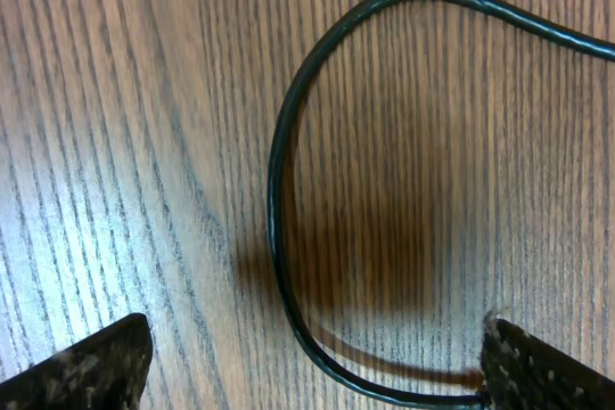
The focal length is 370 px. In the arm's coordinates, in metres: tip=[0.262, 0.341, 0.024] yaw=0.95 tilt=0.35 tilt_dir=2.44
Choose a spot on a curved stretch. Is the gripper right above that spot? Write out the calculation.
Curved stretch: at (587, 44)
Spot straight below the gripper: (316, 294)
Gap right in the image ≈ 0.085 m
Gap up in the image ≈ 0.083 m
Image right, in the arm's axes = (cos(yaw), sin(yaw)) = (cos(0.95), sin(0.95)) = (0.582, 0.813)
Image up, in the arm's axes = (-sin(yaw), cos(yaw)) = (-0.813, 0.582)
Move = gap right * image right + gap up * image up = 0.085 * (0.582, 0.813) + 0.083 * (-0.813, 0.582) = (-0.018, 0.117) m
Target = tip + move = (0.262, 0.341) + (-0.018, 0.117) = (0.244, 0.458) m
Distance to move = sqrt((-0.018)^2 + 0.117^2) = 0.118 m
Lined up (within 0.02 m)? 0.118 >= 0.02, so no
